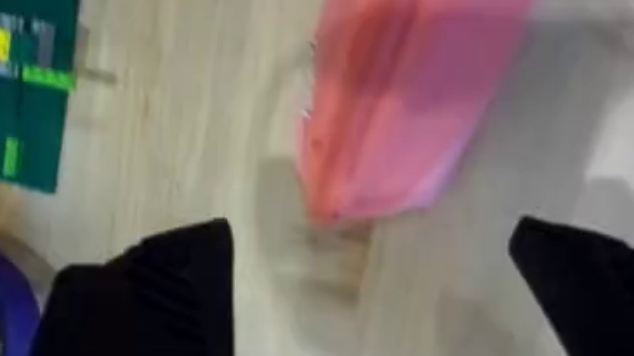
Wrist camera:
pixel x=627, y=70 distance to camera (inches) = 12.5
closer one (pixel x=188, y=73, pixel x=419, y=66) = pixel x=419, y=66
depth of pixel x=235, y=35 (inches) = 14.0
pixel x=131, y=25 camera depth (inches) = 14.5
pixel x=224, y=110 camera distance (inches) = 14.2
